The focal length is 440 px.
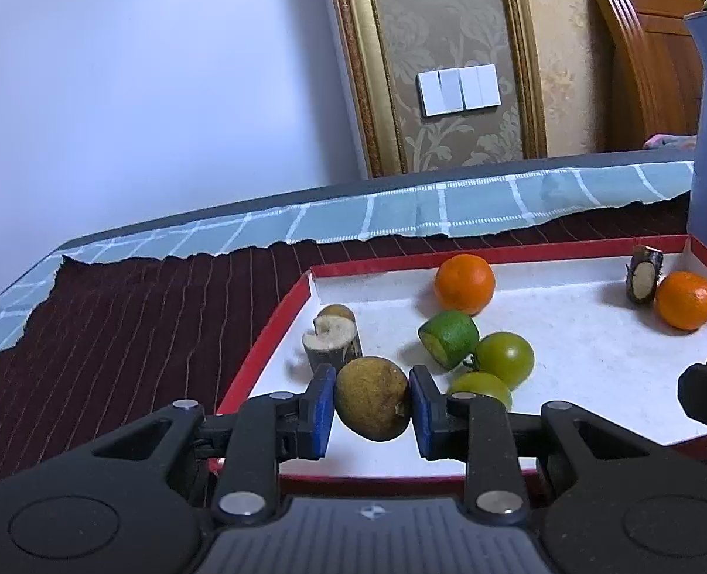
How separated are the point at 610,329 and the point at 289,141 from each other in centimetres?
79.3

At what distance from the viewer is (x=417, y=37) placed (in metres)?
0.76

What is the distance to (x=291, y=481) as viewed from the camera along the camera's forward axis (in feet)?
0.59

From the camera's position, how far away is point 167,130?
84.9cm

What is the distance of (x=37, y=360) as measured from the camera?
0.37m

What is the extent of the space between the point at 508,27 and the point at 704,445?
900mm

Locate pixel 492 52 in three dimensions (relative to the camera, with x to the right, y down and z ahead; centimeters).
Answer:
(28.6, -48.7, 79.0)

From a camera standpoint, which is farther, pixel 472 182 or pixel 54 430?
pixel 472 182

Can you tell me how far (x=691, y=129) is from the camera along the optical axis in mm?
827

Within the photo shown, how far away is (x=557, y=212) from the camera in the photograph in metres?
0.44

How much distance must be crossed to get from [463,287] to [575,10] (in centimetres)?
95.9

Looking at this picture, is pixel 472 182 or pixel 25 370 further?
pixel 472 182

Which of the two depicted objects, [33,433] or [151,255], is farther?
[151,255]

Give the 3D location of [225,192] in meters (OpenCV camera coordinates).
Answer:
(-0.285, -0.206, 0.930)

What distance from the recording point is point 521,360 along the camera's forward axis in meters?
0.22

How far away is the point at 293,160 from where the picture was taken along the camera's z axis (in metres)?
0.92

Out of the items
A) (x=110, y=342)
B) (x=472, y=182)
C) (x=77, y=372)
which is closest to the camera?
(x=77, y=372)

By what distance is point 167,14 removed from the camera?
28.99 inches

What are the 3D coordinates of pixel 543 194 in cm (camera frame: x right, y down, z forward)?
(22.4, -10.9, 47.9)

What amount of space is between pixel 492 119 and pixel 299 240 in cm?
58.5

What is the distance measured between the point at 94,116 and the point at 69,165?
5.22 inches

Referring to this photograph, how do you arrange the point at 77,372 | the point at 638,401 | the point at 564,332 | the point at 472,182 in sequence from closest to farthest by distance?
the point at 638,401
the point at 564,332
the point at 77,372
the point at 472,182

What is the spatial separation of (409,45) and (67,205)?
0.85m
